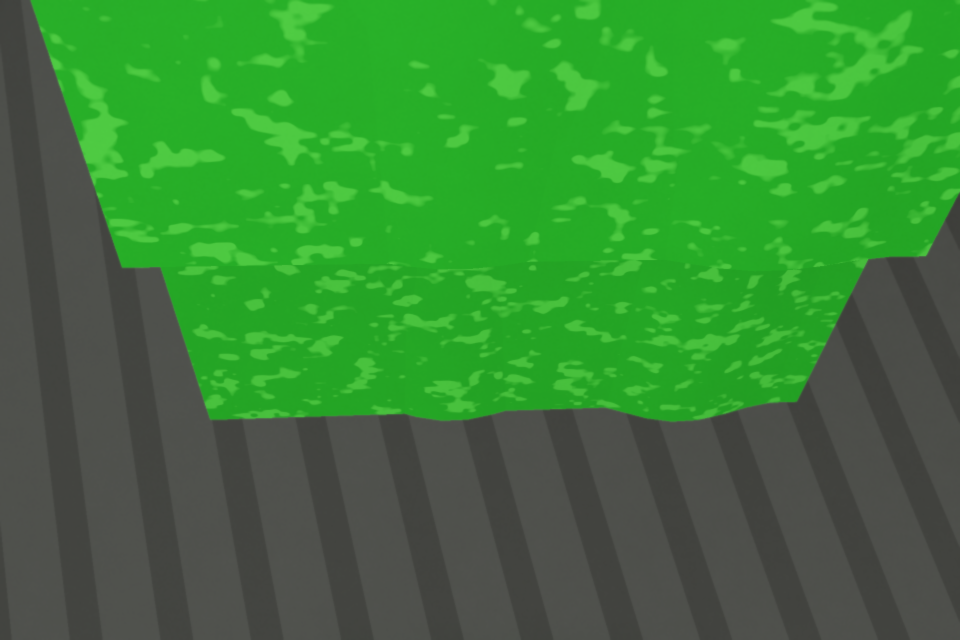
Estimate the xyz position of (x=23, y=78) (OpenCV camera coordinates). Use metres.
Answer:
(-0.206, -0.109, 0.673)

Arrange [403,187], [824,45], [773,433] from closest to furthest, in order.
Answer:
[824,45] → [403,187] → [773,433]

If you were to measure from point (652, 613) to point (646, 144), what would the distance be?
0.32m

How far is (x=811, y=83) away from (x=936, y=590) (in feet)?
1.19

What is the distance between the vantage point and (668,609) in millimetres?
558

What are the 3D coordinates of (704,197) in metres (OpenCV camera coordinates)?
(0.043, -0.023, 0.283)

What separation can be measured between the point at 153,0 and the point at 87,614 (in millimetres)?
368

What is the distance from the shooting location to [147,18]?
0.24m

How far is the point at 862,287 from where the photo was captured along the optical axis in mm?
628

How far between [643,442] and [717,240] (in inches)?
11.97

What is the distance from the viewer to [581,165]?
275 mm

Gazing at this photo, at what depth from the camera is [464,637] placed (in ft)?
1.81

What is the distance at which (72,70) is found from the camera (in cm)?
24.8

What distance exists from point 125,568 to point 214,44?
0.36 meters

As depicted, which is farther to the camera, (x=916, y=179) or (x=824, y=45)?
(x=916, y=179)

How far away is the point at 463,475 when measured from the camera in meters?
0.58

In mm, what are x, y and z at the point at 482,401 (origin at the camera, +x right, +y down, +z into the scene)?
(1, 22, 405)

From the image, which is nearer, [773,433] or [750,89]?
[750,89]

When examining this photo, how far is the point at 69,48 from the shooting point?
0.24 m

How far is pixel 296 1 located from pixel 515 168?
5.7 cm

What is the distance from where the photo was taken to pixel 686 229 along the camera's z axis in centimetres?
29.3

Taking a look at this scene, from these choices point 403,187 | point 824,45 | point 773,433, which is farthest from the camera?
point 773,433

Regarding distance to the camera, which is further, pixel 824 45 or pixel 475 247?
pixel 475 247
